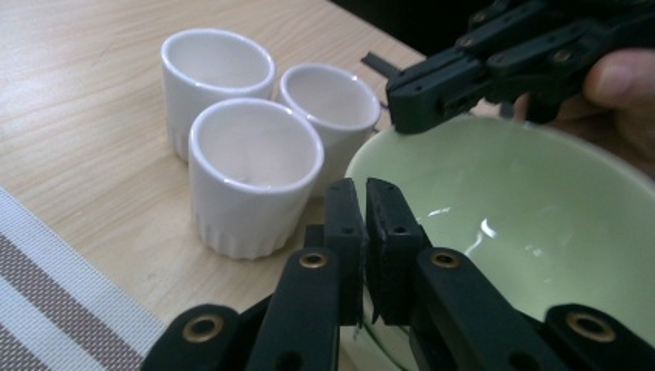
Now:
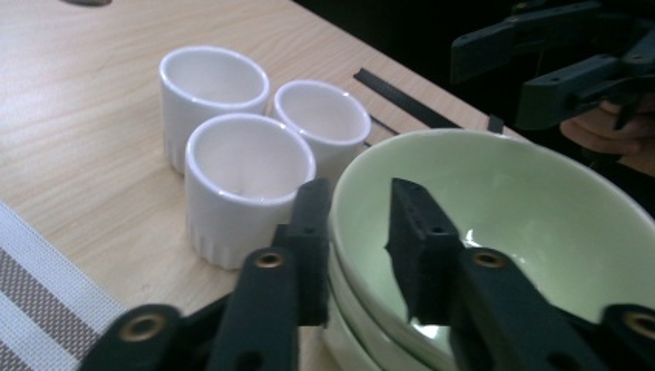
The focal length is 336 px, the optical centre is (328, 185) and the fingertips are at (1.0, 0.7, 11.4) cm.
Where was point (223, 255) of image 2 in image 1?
[229, 244]
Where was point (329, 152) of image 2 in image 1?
[337, 137]
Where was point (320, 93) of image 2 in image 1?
[328, 77]
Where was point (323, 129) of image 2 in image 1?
[331, 113]
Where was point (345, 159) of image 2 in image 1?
[354, 145]
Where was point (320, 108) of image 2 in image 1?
[328, 93]
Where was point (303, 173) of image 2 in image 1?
[311, 160]
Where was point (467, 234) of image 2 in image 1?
[481, 223]
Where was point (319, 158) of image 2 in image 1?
[326, 144]
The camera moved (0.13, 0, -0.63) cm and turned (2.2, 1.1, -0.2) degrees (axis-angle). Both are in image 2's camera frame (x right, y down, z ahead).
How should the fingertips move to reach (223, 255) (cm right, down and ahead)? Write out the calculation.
Same point in image 1: (229, 244)
Lens distortion: small
Corrected for the turn = (229, 244) rotated by (-2.2, -1.1, 0.2) degrees = (221, 257)
Parallax in x = 221 - 223 = -2 px, too small to triangulate
Depth by eye ≈ 18.1 cm
Right of the camera = (x - centre x) · depth / focal length = (223 - 328) · 18.1 / 336 = -5.7 cm
Down from the camera = (y - centre y) · depth / focal length = (255 - 185) · 18.1 / 336 = 3.8 cm
Offset = (right, down, depth) - fingertips = (-5.7, 3.8, 18.1) - (1.0, 0.7, 11.4) = (-6.7, 3.1, 6.7) cm
Would closing now pinch that exact spot? no
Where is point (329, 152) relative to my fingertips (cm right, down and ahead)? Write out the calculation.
Same point in image 1: (337, 137)
Lens distortion: small
Corrected for the turn = (337, 137) rotated by (-2.2, -1.1, 0.2) degrees = (331, 150)
Parallax in x = 331 - 329 = 2 px, too small to triangulate
Depth by eye ≈ 19.5 cm
Right of the camera = (x - centre x) · depth / focal length = (329 - 328) · 19.5 / 336 = 0.1 cm
Down from the camera = (y - centre y) · depth / focal length = (152 - 185) · 19.5 / 336 = -1.9 cm
Offset = (right, down, depth) - fingertips = (0.1, -1.9, 19.5) - (1.0, 0.7, 11.4) = (-0.9, -2.6, 8.1) cm
Would closing now pinch that exact spot? no
